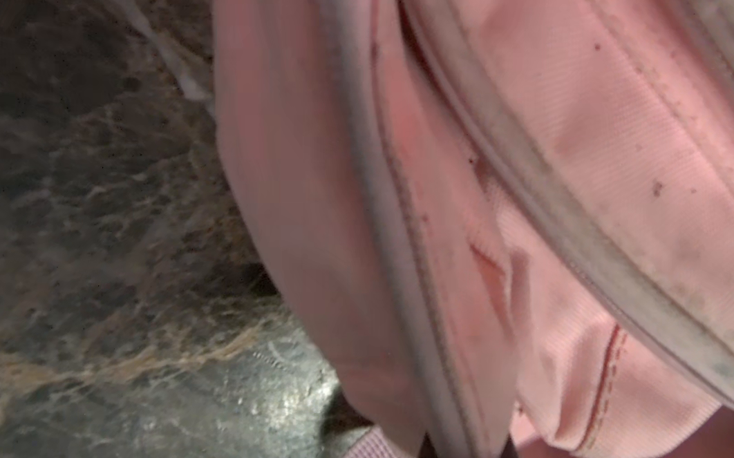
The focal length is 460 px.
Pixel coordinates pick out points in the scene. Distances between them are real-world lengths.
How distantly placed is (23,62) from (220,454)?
0.322 feet

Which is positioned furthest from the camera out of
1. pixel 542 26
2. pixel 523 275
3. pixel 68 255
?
pixel 68 255

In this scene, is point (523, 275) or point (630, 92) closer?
point (630, 92)

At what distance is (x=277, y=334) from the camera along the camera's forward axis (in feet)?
0.441

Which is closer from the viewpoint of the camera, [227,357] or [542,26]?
[542,26]

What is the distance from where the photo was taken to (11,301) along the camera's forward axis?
125 mm

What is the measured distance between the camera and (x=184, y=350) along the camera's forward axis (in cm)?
13.2

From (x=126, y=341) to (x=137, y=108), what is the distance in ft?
0.172

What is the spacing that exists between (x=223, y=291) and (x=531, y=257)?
0.078 m

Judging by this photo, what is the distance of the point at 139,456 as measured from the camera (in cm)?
13.7

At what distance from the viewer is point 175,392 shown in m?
0.134

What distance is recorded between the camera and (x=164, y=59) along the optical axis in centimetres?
11.6

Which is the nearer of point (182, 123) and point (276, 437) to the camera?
point (182, 123)

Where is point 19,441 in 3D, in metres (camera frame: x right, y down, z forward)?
(-0.077, 0.045, 0.132)

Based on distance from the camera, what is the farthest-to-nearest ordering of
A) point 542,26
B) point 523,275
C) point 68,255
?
point 68,255
point 523,275
point 542,26

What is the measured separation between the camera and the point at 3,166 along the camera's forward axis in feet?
0.387

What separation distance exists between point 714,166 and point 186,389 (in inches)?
5.20

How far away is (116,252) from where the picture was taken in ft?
0.410

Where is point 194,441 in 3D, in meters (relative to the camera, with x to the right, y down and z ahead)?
(-0.042, 0.050, 0.138)

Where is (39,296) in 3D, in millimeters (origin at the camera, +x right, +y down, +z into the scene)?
(-71, 13, 125)

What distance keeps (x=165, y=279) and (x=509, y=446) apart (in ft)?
0.291

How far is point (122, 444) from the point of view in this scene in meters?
0.136

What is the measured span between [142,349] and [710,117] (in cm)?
13.5
